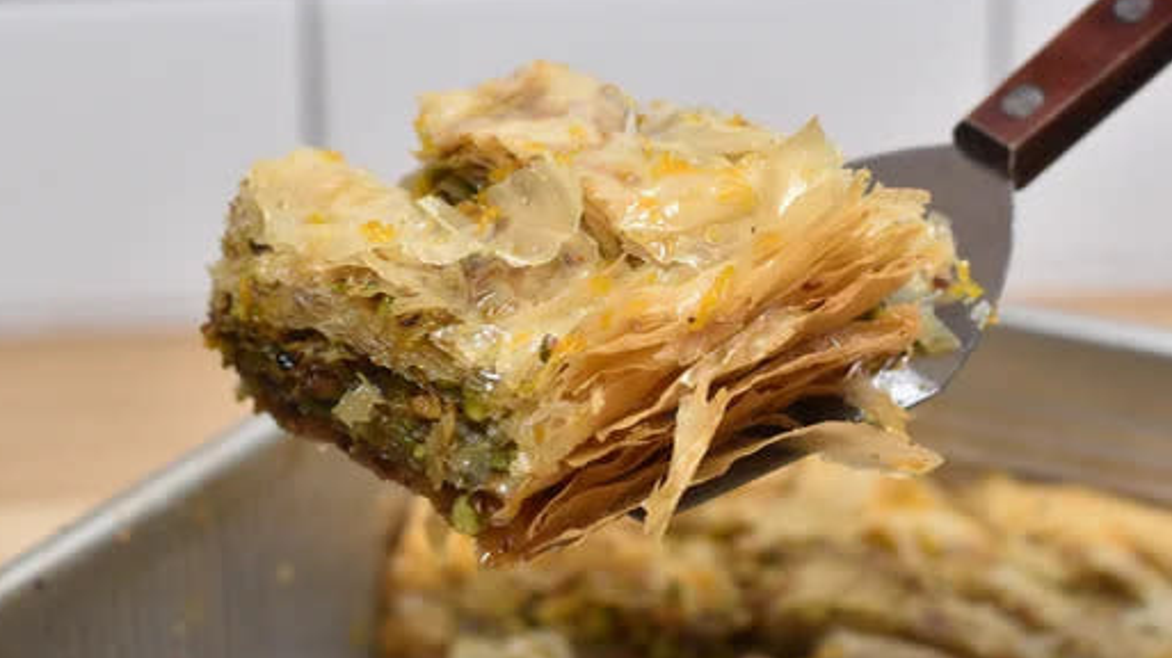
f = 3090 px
1. How far does the camera sit from the baklava piece on spatula at (576, 302)? No need to be exact.
0.32 metres
2. The surface at (1054, 332) and the surface at (844, 298): which is further from the camera?
the surface at (1054, 332)
3. How far is the surface at (967, 407) from me, looking through this camera? No need to be exact.
0.43 metres
4. Let me know the depth of the surface at (241, 590). No need to be exact.
0.39 metres
5. What's the as-the-crow-flies distance from the surface at (1054, 332) to the baklava piece on spatula at (576, 302)? No need to be exact.
0.12 metres
